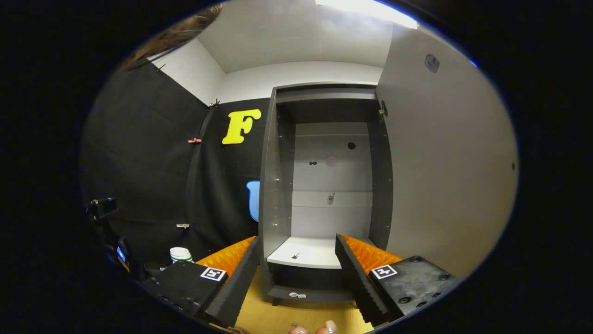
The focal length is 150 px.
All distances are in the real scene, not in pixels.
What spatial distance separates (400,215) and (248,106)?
119.4 cm

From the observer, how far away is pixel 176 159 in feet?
2.554

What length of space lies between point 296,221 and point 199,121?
1.143 metres

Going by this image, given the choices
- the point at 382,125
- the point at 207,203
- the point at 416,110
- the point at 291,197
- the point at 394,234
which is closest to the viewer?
the point at 416,110

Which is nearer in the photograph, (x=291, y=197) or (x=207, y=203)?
(x=291, y=197)

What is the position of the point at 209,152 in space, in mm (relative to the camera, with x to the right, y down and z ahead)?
(-644, -152, 948)

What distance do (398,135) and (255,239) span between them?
1.281 feet

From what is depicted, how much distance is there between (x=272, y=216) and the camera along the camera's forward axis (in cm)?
43.4

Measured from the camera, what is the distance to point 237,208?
0.832 meters

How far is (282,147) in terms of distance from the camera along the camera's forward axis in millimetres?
531

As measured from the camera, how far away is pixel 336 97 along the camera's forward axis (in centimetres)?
42.3

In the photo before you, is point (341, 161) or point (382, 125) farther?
point (341, 161)

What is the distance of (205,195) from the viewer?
2.851 feet

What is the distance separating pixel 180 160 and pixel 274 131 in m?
0.839

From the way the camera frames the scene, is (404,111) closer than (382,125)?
Yes

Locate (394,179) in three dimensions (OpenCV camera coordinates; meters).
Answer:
(0.256, 0.025, 0.330)

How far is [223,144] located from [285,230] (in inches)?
31.21

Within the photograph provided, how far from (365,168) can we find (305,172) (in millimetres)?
269

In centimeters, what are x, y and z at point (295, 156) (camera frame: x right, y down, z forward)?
(-0.9, -7.4, 68.4)

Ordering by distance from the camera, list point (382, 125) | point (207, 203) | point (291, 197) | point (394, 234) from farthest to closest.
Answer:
point (207, 203) → point (291, 197) → point (382, 125) → point (394, 234)

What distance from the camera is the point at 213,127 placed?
1.005 metres

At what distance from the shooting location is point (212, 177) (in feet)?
2.946

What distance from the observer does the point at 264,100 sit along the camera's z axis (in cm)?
101.6
